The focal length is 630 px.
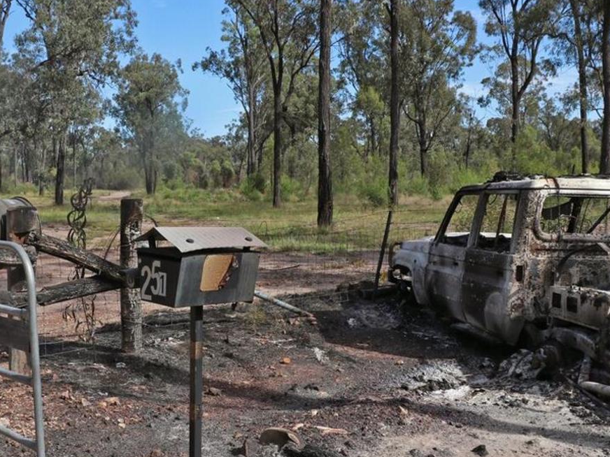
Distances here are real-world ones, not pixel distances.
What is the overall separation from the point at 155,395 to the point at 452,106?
48.9 meters

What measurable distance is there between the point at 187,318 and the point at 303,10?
28.9 metres

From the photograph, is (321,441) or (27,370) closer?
(321,441)

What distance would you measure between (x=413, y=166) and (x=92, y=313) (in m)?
56.5

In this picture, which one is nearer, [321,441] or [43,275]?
[321,441]

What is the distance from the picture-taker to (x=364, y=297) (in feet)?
29.1

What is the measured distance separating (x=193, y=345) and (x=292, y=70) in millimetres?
38747

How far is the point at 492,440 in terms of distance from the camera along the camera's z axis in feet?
14.1

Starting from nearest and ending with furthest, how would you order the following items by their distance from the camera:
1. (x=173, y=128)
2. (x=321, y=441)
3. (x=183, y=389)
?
(x=321, y=441) < (x=183, y=389) < (x=173, y=128)

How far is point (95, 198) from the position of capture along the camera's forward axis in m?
50.0

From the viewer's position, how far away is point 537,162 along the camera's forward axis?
31.2 meters

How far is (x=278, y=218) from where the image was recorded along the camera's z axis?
85.8 feet

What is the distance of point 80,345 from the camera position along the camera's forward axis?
636 cm

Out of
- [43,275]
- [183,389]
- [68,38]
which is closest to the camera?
[183,389]

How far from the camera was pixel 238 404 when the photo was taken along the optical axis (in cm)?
505

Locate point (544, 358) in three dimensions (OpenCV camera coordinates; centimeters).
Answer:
(209, 113, 546)

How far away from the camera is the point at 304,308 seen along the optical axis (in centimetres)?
847

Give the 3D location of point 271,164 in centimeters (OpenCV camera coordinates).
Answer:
(-224, -433, 4299)

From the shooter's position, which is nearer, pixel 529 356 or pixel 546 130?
pixel 529 356

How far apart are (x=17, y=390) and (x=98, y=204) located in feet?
119

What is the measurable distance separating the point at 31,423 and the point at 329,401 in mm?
2233

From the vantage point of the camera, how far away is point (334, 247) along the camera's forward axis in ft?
52.4

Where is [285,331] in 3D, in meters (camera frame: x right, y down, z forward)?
(-0.22, 1.19, 7.32)
